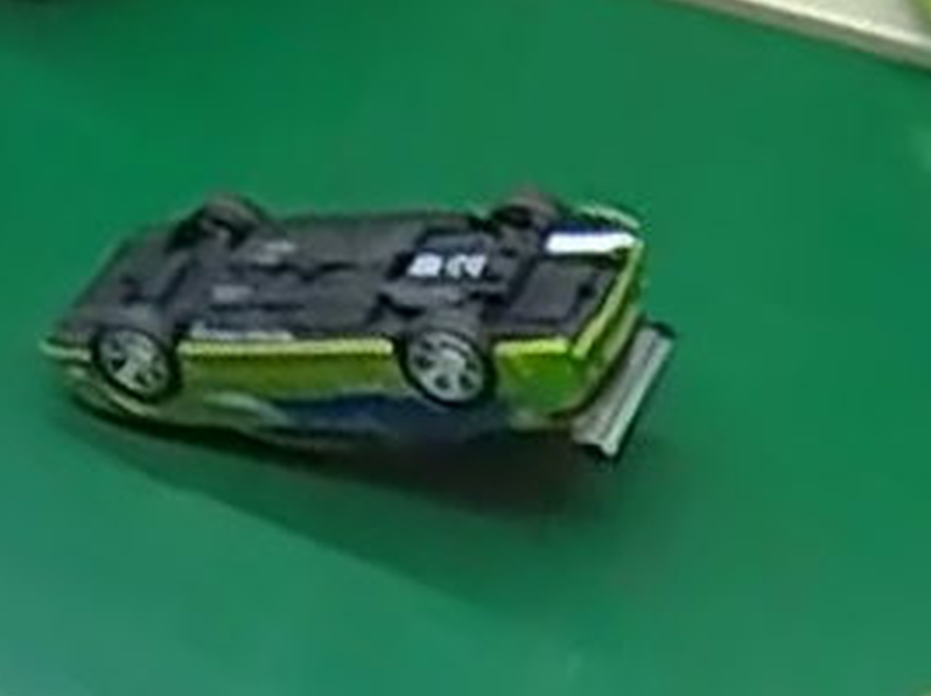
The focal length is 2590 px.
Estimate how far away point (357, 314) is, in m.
0.54
